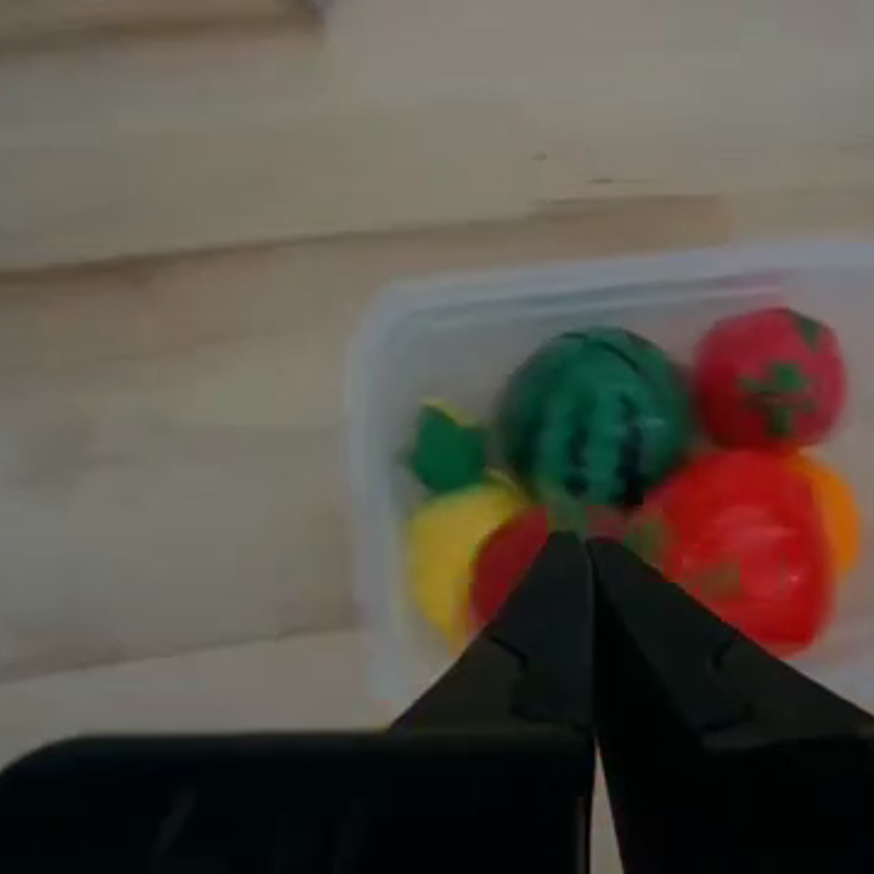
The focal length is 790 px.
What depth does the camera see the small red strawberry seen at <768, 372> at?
224 mm.
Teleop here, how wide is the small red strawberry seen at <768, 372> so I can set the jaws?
43 mm.
